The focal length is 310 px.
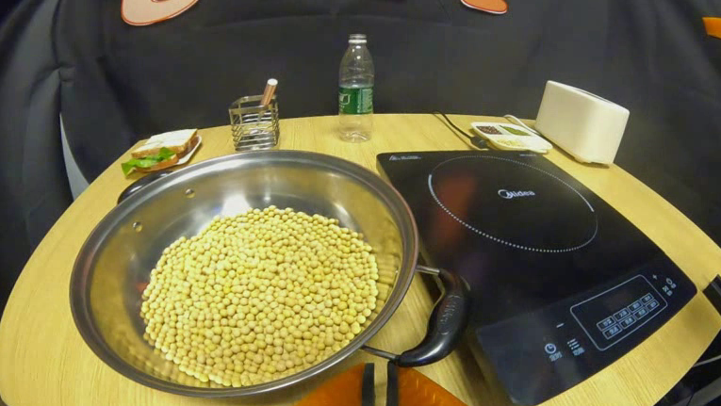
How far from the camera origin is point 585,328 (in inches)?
5.73

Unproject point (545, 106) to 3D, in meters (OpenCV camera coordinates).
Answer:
(0.429, -0.265, 0.580)

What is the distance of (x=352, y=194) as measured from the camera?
284 mm

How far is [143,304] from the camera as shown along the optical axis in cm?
18.6

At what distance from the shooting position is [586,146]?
46.7 cm

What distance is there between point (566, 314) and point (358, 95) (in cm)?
45.9

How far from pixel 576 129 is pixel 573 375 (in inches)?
21.90

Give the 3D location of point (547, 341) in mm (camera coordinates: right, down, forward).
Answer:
(117, 98, 143)

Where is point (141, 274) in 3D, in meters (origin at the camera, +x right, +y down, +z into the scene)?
(-0.198, 0.069, 0.211)

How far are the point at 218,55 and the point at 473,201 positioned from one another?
2.372 feet

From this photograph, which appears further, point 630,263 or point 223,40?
point 223,40

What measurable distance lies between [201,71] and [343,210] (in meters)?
0.663

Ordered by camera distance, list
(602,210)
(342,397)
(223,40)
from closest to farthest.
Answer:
(342,397), (602,210), (223,40)

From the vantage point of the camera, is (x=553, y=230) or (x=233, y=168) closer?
(x=553, y=230)

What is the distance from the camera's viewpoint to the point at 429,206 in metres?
0.276

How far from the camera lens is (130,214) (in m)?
0.230

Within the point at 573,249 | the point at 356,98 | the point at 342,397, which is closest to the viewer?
the point at 342,397

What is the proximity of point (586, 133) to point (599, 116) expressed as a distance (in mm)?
51

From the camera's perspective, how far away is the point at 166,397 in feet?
0.448

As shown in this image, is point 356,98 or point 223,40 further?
point 223,40

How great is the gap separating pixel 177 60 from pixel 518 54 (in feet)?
3.062

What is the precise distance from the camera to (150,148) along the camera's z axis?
1.388 feet

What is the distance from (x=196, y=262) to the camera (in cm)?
23.6
